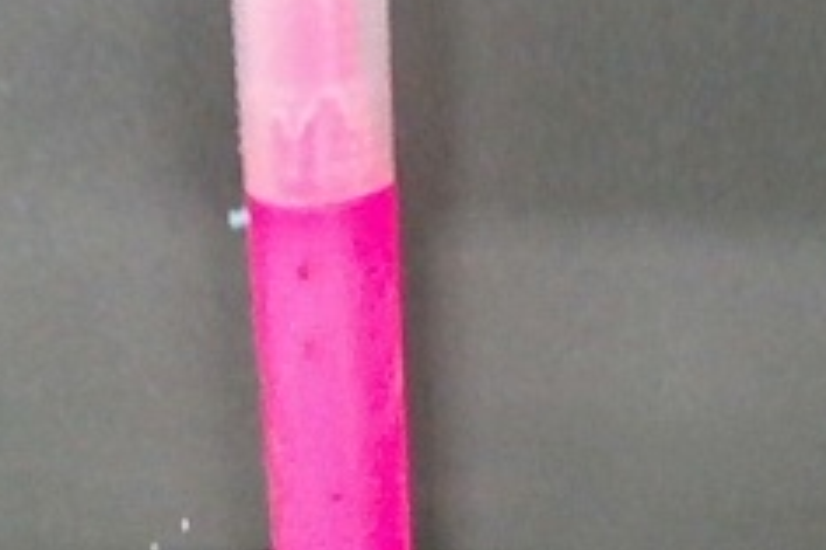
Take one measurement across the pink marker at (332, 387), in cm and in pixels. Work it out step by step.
True size ≈ 1.4 cm
Edges: (261, 393), (400, 383)
Apparent size = √((400 − 261)² + (393 − 383)²) = 139 px
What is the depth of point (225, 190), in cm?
14.6
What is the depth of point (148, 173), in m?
0.146
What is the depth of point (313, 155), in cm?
12.3
